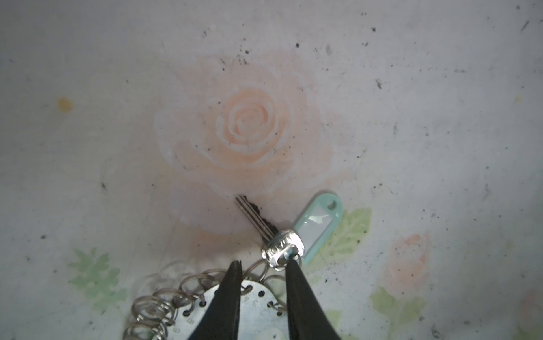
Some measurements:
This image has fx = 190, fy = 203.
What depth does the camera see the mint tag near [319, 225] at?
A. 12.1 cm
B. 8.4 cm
A

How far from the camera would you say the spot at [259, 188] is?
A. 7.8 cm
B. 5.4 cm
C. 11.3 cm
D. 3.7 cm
C

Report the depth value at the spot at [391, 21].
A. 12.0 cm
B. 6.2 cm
A

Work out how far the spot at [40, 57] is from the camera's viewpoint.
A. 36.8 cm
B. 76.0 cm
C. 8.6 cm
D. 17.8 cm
C

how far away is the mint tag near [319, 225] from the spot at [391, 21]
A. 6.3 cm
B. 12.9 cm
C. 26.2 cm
B

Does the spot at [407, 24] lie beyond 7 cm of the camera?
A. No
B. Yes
B

